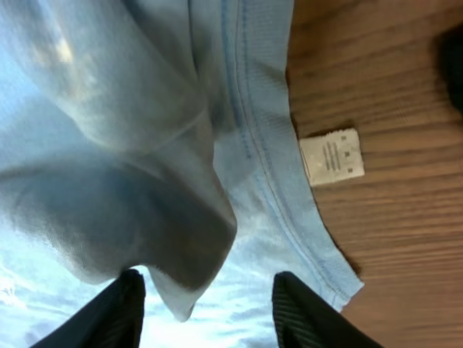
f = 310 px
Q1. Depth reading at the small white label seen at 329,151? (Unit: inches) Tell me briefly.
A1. About 5.4in from the camera.

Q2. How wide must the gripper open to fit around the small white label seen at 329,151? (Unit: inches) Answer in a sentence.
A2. It's about 0.9in across.

